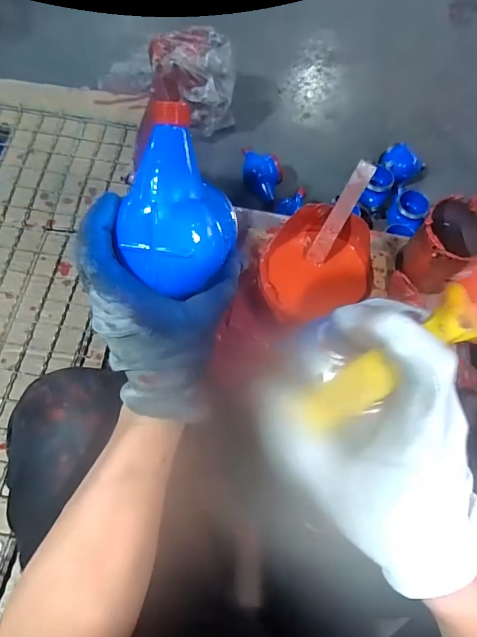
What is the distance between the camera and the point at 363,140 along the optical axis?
4.025 ft

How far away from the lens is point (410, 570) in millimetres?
221

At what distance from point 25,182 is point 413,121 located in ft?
3.59

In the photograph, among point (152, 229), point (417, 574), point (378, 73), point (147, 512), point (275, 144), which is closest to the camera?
point (417, 574)

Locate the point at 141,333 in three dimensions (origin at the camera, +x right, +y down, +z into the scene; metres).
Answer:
(-0.066, 0.010, 0.285)

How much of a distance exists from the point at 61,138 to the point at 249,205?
18.58 inches

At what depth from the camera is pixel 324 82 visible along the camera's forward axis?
4.010 feet

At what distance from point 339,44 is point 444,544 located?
1.50m

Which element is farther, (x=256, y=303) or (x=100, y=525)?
(x=256, y=303)

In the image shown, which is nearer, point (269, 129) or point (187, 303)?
point (187, 303)

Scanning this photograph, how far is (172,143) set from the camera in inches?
10.77

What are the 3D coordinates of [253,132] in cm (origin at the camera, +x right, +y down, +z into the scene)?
(4.1, -50.0, 112.4)

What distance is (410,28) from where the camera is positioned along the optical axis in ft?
4.55

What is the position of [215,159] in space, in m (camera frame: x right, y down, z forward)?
(-0.058, -0.407, 1.072)

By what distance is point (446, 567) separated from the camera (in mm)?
218

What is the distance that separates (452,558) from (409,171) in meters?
1.02

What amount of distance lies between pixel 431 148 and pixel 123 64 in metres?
0.93

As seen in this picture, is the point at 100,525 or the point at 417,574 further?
the point at 100,525

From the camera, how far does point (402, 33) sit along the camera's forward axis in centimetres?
139.0

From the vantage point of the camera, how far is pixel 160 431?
315 mm

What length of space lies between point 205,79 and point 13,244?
0.61 metres

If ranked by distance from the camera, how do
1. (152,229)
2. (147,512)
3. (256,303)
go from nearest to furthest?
(152,229)
(147,512)
(256,303)

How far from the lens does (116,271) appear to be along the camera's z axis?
277 millimetres
